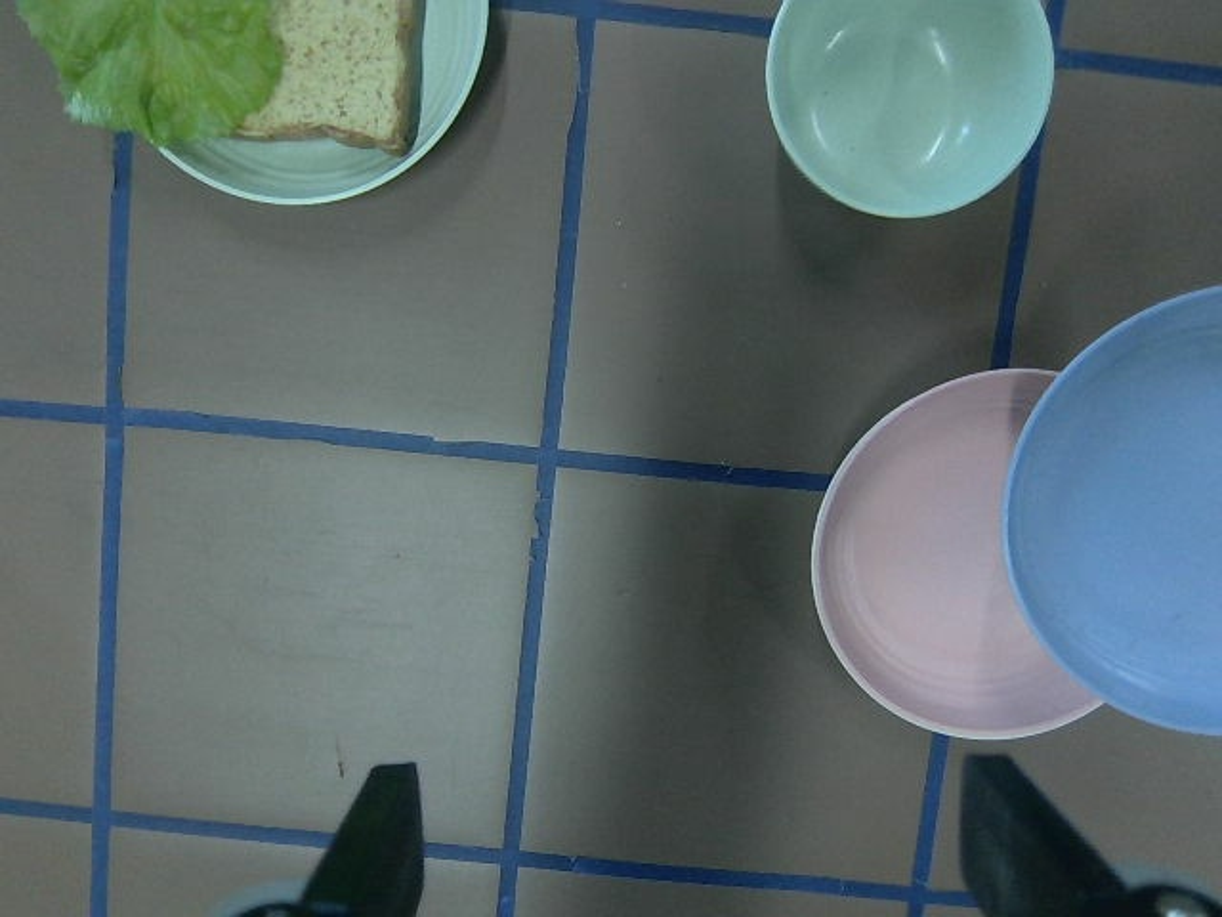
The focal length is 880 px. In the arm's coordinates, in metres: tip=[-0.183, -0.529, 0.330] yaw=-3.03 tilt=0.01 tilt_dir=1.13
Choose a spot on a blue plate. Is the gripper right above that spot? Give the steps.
Blue plate: pixel (1114, 488)
Spot straight below the gripper: (642, 494)
Gap right in the image ~ 0.247 m
Gap up in the image ~ 0.007 m
Image right, in the arm's axes = (cos(yaw), sin(yaw)) = (cos(-3.03), sin(-3.03)) = (-0.994, -0.111)
Image up, in the arm's axes = (-sin(yaw), cos(yaw)) = (0.111, -0.994)
Move = gap right * image right + gap up * image up = 0.247 * (-0.994, -0.111) + 0.007 * (0.111, -0.994) = (-0.245, -0.034) m
New position = tip + move = (-0.183, -0.529) + (-0.245, -0.034) = (-0.428, -0.563) m
Length of the move = sqrt((-0.245)**2 + (-0.034)**2) = 0.247 m
Lined up (within 0.02 m)? 0.247 >= 0.02, so no
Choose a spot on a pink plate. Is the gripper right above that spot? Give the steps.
Pink plate: pixel (923, 619)
Spot straight below the gripper: (642, 494)
Gap right in the image ~ 0.159 m
Gap up in the image ~ -0.071 m
Image right, in the arm's axes = (cos(yaw), sin(yaw)) = (cos(-3.03), sin(-3.03)) = (-0.994, -0.111)
Image up, in the arm's axes = (-sin(yaw), cos(yaw)) = (0.111, -0.994)
Move = gap right * image right + gap up * image up = 0.159 * (-0.994, -0.111) + (-0.071) * (0.111, -0.994) = (-0.166, 0.053) m
New position = tip + move = (-0.183, -0.529) + (-0.166, 0.053) = (-0.349, -0.476) m
Length of the move = sqrt((-0.166)**2 + 0.053**2) = 0.174 m
Lined up (within 0.02 m)? 0.174 >= 0.02, so no
